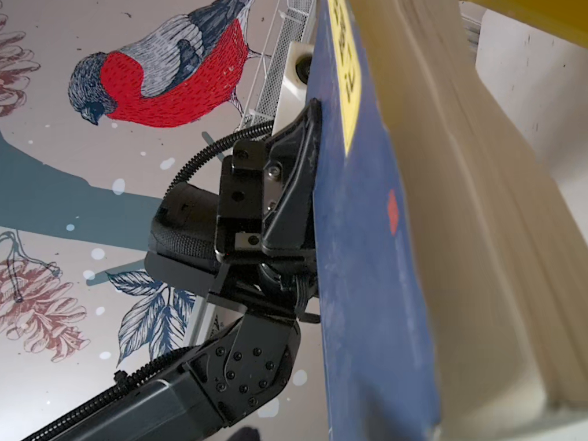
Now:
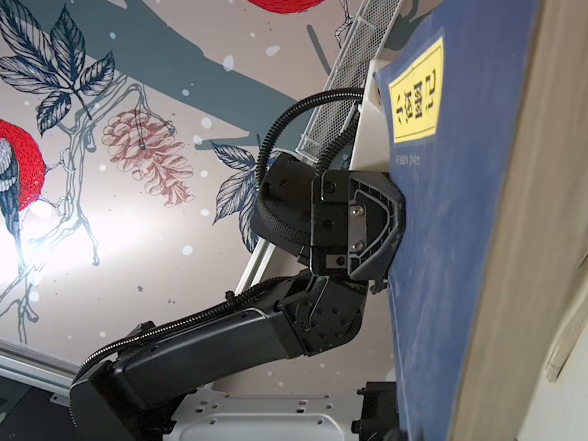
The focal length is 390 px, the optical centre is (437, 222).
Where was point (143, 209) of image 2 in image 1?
[22, 372]
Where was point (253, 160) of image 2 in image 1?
[159, 280]
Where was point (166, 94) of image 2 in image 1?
[47, 234]
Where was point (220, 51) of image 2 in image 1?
[108, 177]
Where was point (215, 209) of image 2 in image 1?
[118, 348]
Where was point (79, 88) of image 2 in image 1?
out of view
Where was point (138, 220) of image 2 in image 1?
[17, 389]
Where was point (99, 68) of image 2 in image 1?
out of view
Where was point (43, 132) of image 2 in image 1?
out of view
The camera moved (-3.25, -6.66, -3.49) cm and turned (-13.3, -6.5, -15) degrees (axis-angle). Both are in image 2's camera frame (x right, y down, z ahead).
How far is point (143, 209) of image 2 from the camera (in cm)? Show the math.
In image 1: (22, 372)
Lens distortion: small, but non-square pixels can throw off triangulation
Estimated depth ≈ 67.1 cm
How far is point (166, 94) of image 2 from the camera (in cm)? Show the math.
In image 1: (47, 234)
Lens distortion: small, but non-square pixels can throw off triangulation
Estimated depth ≈ 66.2 cm
